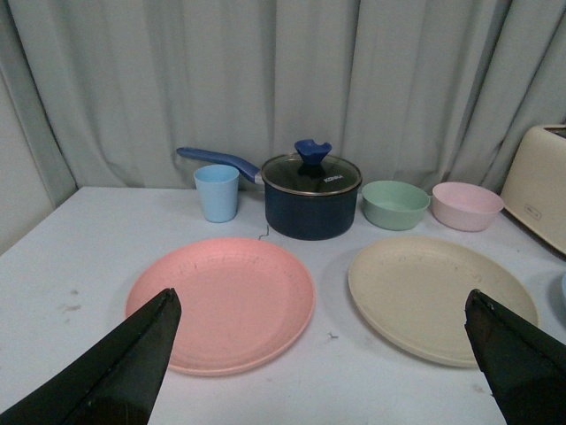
Side offset from my fingertips to the pink plate located at <221, 301> (centimeters)?
Answer:
8.7 centimeters left
How much higher or lower than the tool line is the pink plate located at <221, 301>, as seen by the wrist camera (centimeters)?
Answer:
24.9 centimeters down
How far to go forward till I'm level with the pink plate located at <221, 301> (centimeters)?
Answer:
approximately 26.1 centimeters
